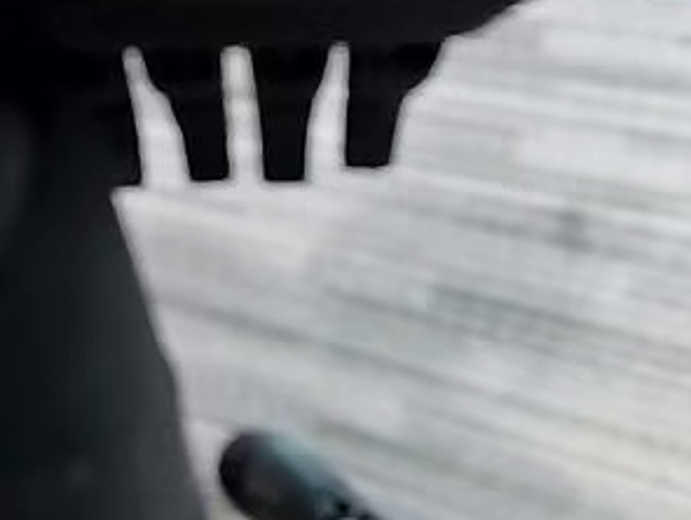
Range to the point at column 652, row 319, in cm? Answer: 56.2
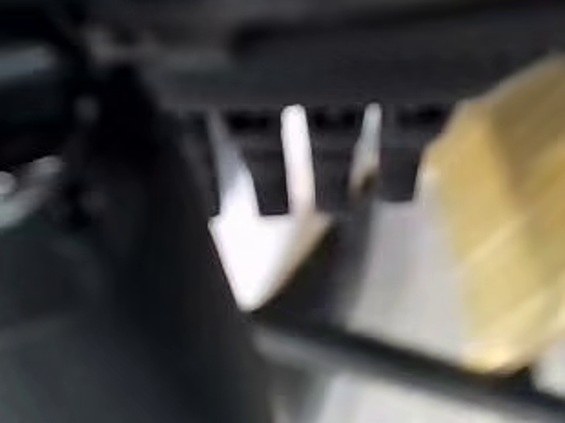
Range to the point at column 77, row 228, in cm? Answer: 4.9
